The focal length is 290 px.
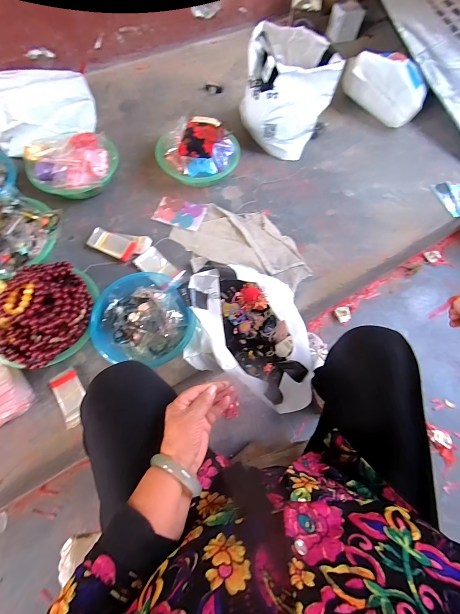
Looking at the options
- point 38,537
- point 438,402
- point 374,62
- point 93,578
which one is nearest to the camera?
point 93,578

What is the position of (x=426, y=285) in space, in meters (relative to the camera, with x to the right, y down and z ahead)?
(0.708, -0.077, 1.036)

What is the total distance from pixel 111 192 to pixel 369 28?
138.6 centimetres

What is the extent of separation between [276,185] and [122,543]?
93.4 cm

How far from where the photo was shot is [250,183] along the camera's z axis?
92.0cm

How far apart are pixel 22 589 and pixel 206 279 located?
2.759 ft

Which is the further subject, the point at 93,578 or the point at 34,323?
the point at 34,323

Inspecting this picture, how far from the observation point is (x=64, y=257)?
76.4cm

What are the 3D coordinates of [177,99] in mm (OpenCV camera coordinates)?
(-194, -771, 1102)

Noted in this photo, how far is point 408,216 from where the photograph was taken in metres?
0.912

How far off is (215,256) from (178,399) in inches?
18.78

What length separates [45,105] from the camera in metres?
0.907

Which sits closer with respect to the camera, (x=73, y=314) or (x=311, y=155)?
(x=73, y=314)

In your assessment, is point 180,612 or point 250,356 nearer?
point 180,612

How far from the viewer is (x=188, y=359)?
2.218 feet

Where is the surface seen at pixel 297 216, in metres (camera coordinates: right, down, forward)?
(0.208, -0.278, 0.900)

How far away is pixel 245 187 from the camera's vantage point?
0.912 metres

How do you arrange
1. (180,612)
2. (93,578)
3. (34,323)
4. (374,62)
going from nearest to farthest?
(180,612) < (93,578) < (34,323) < (374,62)

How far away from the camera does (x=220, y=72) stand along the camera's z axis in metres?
1.211

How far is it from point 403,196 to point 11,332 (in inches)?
44.95

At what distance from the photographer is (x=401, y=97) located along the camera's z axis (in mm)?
1026

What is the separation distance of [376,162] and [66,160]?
3.249 feet

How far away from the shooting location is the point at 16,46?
100.1cm
